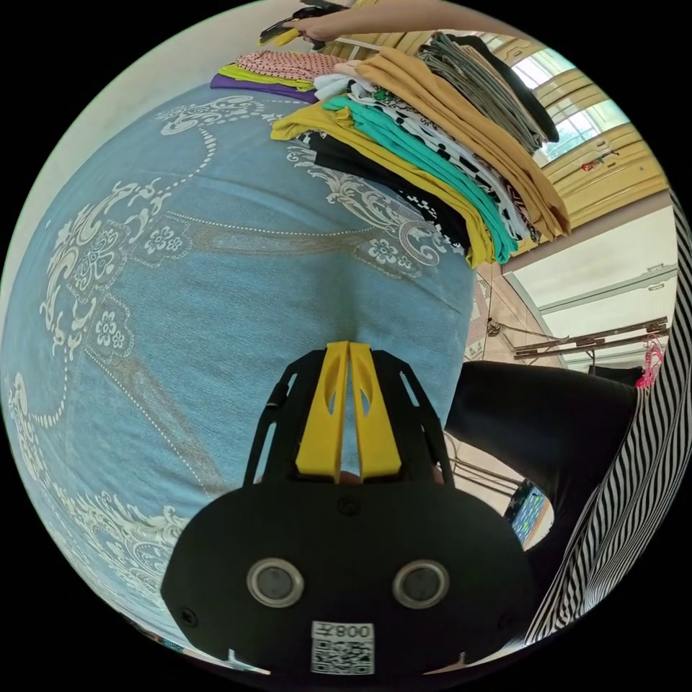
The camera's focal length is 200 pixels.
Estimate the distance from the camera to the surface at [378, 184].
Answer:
It's roughly 325 millimetres from the lens.
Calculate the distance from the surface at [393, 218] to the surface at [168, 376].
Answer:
Just about 430 millimetres.
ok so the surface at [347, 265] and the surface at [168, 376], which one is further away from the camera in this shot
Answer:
The surface at [347, 265], I'd say.
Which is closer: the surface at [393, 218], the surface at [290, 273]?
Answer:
That would be the surface at [290, 273].
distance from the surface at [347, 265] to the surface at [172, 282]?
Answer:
That's roughly 244 millimetres.
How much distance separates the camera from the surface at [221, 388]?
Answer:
It's roughly 203 millimetres from the lens.
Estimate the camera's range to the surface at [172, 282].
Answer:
195 millimetres.
